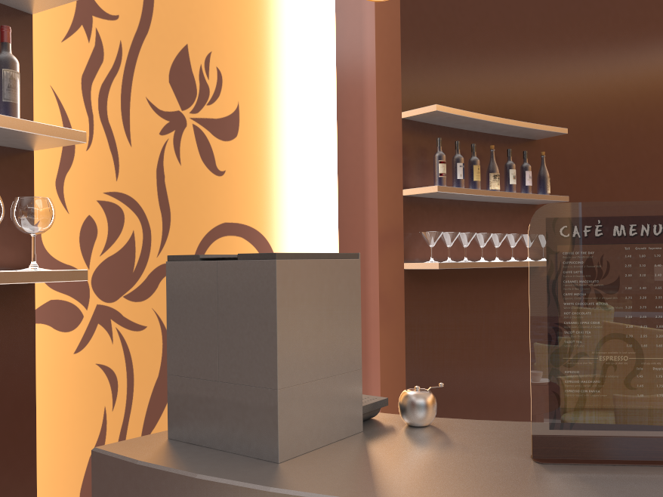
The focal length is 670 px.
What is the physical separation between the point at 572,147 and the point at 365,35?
67.2 inches

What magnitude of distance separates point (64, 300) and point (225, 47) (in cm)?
172

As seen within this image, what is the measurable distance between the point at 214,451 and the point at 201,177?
2698 mm

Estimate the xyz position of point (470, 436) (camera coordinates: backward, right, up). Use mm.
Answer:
(-1235, 254, -345)

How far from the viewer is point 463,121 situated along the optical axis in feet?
13.1

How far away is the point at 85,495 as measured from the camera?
3105 mm

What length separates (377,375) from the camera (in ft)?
16.1

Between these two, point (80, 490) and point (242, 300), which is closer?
point (242, 300)

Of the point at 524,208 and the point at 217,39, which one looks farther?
the point at 524,208

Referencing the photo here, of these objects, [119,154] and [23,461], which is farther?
[119,154]

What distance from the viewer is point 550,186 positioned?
448 centimetres

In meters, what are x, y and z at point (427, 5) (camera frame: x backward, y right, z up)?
(-4.05, 0.58, 1.46)

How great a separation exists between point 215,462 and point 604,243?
720 mm

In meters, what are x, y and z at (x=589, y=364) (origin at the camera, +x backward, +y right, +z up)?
(-1.08, 0.41, -0.19)

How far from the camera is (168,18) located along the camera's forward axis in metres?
3.54

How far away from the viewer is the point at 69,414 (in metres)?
3.05

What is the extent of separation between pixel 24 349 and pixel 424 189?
7.58 ft

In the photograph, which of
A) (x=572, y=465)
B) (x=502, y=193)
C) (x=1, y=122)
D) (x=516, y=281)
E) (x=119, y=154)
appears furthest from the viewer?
(x=516, y=281)

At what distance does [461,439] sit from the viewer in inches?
47.6

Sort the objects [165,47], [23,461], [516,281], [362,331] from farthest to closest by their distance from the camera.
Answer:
[362,331] → [516,281] → [165,47] → [23,461]

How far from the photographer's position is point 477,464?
1066 millimetres

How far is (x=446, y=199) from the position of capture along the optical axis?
4.12 m

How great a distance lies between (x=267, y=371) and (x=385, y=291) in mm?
2902
